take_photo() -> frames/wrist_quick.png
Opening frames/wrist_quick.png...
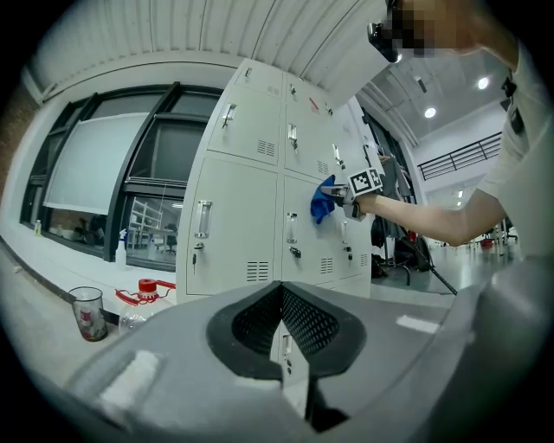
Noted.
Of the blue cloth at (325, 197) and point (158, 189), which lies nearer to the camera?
the blue cloth at (325, 197)
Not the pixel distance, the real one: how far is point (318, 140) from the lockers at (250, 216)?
54.0 centimetres
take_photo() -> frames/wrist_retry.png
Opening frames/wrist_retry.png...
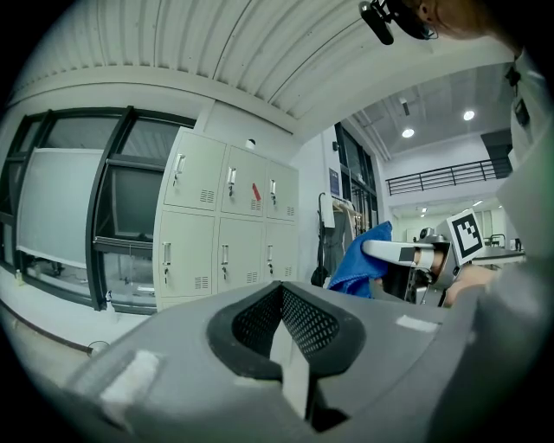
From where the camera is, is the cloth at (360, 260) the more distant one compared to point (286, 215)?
no
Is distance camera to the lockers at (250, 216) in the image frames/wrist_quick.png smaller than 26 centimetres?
no
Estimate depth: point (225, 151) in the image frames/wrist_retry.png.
66.7 centimetres
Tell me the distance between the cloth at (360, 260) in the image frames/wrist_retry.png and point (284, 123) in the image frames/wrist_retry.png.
193.7 centimetres
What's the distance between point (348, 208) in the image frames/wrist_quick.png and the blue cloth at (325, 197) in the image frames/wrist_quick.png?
9.5 centimetres
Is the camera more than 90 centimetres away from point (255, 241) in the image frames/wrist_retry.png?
no
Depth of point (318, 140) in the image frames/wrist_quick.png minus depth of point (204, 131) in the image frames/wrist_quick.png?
23.2 centimetres
